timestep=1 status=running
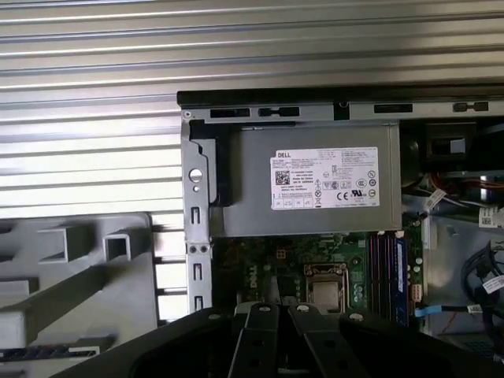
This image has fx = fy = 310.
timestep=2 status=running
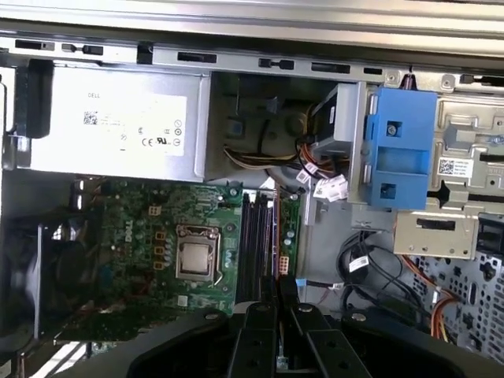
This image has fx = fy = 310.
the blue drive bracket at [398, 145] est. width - 4.4 centimetres
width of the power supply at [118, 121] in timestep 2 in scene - 7.6 centimetres
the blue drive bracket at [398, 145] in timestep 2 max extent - 8.2 centimetres
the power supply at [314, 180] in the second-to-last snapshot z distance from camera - 22.3 centimetres
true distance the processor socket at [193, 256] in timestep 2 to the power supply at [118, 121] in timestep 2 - 19.6 centimetres
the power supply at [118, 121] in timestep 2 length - 10.7 centimetres
